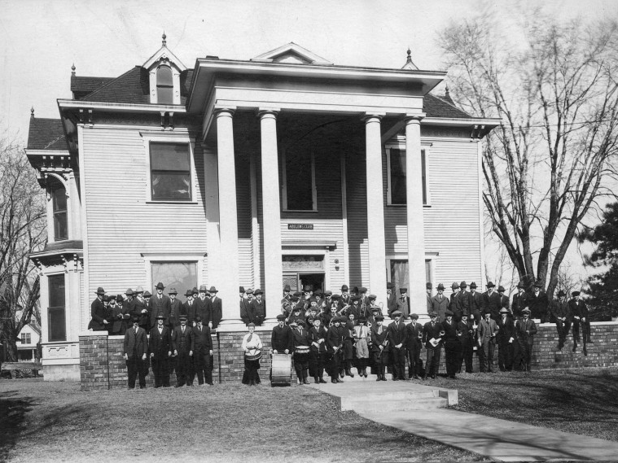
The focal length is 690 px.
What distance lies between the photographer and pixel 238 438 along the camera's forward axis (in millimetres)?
10878

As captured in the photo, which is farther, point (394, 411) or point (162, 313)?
point (162, 313)

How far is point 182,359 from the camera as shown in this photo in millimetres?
16371

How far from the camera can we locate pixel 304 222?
73.1 ft

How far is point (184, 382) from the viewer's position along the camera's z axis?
54.7ft

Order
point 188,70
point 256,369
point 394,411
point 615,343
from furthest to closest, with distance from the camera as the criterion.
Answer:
point 188,70 > point 615,343 > point 256,369 > point 394,411

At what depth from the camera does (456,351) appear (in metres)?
17.1

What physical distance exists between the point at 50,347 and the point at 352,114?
44.0 feet

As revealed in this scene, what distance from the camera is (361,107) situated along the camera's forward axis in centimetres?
1893

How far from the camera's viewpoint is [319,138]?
21998 mm

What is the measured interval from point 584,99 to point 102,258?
808 inches

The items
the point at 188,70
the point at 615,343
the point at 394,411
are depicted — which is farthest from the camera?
the point at 188,70

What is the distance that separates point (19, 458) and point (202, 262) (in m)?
11.8

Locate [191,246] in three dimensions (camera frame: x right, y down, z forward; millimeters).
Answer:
(-3642, 480, 21502)

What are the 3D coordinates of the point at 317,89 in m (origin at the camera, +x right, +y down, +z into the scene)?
(0.24, -3.83, 18.67)

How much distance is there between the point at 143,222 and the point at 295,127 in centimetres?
546

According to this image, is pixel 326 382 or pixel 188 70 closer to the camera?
pixel 326 382

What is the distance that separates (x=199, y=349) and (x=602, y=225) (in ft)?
57.7

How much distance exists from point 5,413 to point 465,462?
8.86 meters

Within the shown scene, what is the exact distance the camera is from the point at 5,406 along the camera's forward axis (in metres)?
13.7

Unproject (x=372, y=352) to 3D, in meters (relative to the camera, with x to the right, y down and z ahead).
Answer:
(1.54, 2.93, 16.69)

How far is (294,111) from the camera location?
18.7 m
